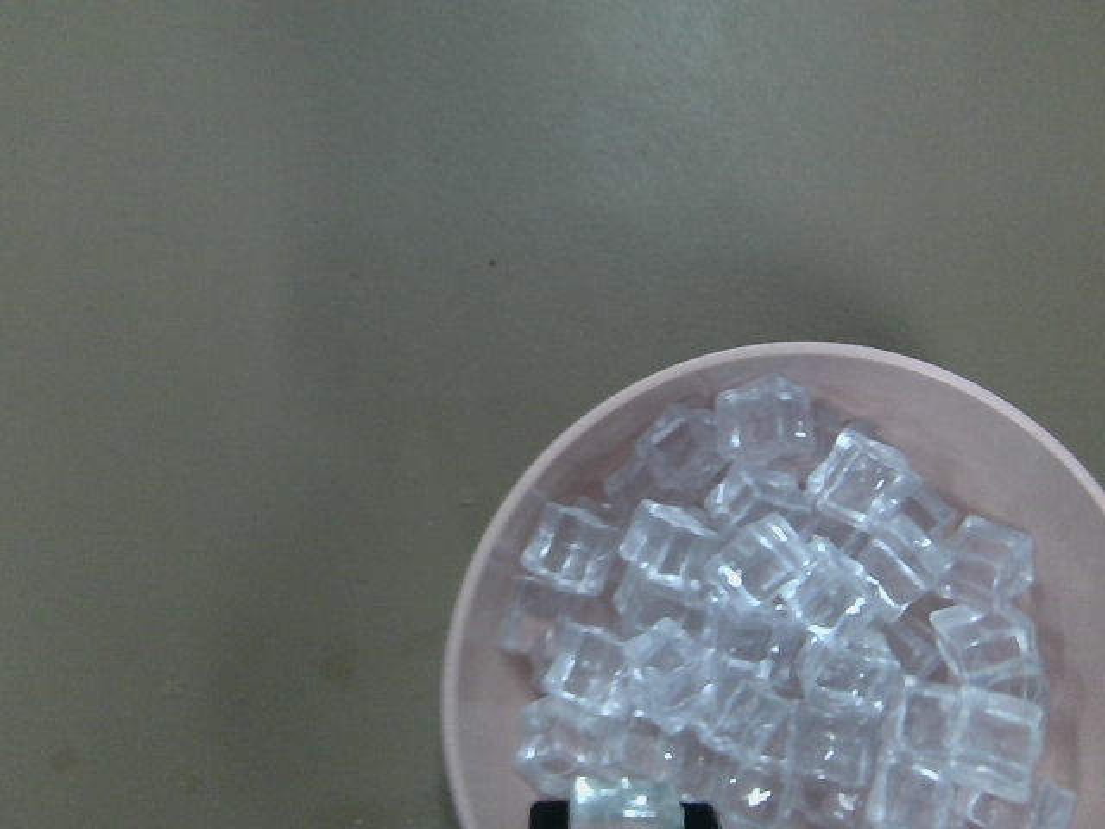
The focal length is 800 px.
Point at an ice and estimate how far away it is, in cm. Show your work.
Location: (570, 551)
Endpoints: (535, 531), (607, 567)
Apparent size = sqrt((607 - 535)^2 + (567 - 531)^2) = 80 px
Physical size: about 2.7 cm
Distance = focal length * physical size / apparent size = 800 * 2.7 / 80 = 27.0 cm
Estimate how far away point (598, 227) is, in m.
0.32
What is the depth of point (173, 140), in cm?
32.2
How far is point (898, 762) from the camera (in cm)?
24.7
